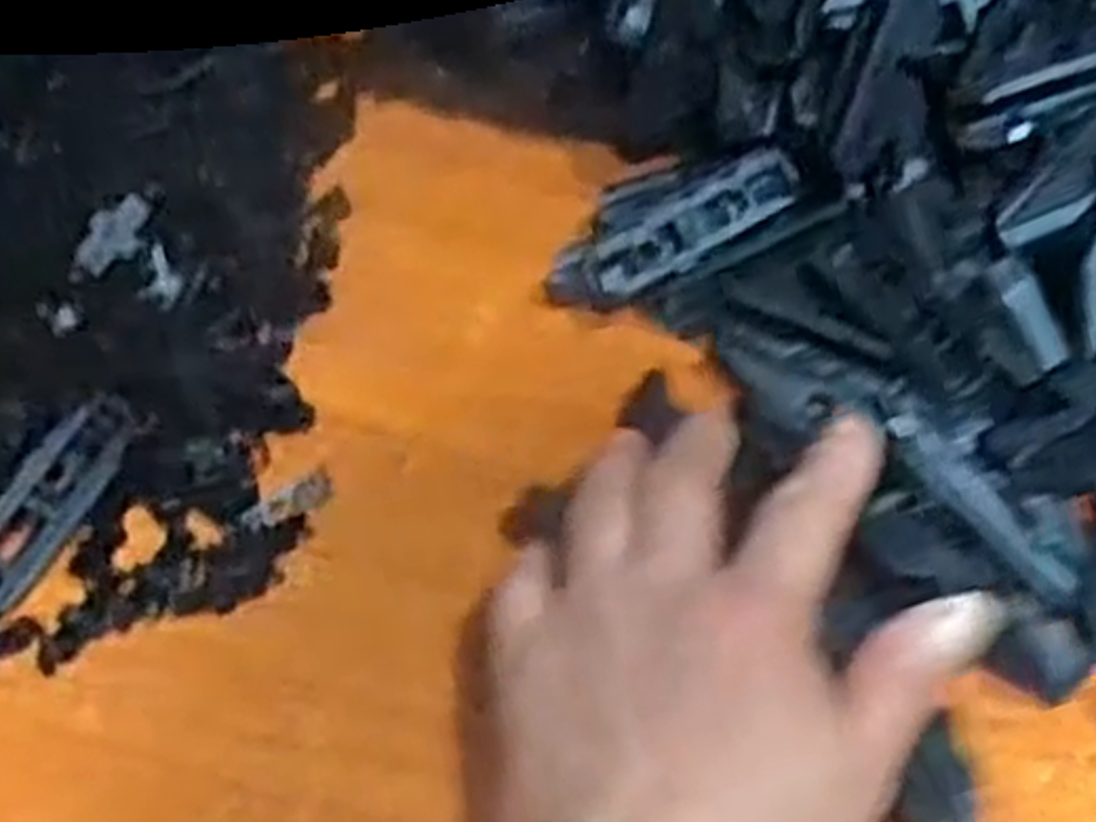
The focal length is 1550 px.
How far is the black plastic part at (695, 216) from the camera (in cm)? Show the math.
Endpoints: (548, 291), (843, 197)
Physical span: about 9.9 cm
Apparent span = sqrt((843 - 548)^2 + (291 - 197)^2) = 310 px
Distance from the camera = focal length * physical span / apparent span = 1550 * 9.9 / 310 = 49.5 cm
